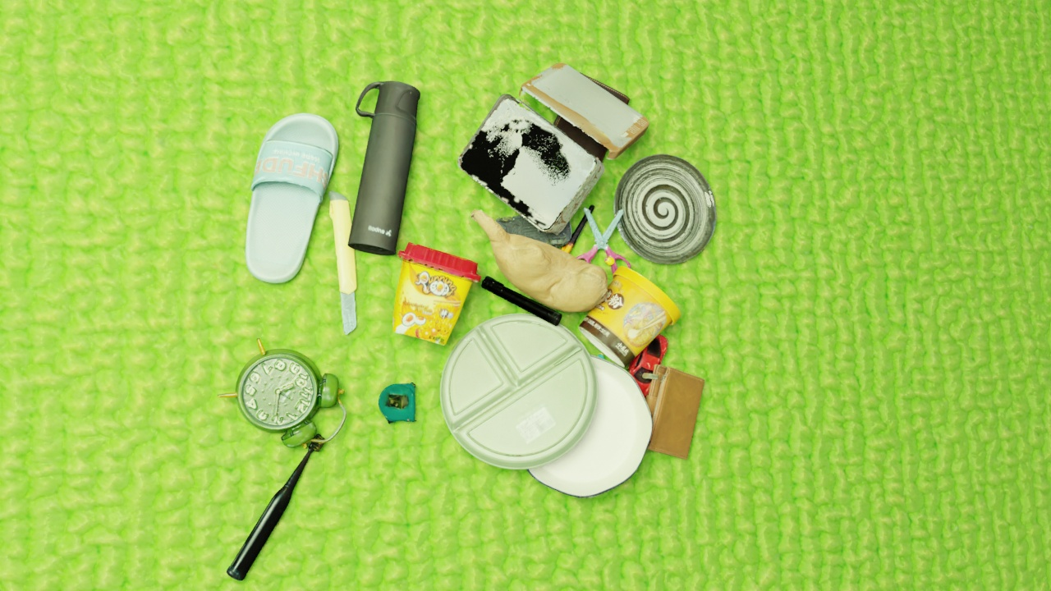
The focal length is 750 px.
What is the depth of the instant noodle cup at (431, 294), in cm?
106.4
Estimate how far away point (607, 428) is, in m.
1.089
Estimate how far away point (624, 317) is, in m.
1.074
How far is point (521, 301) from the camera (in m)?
1.096
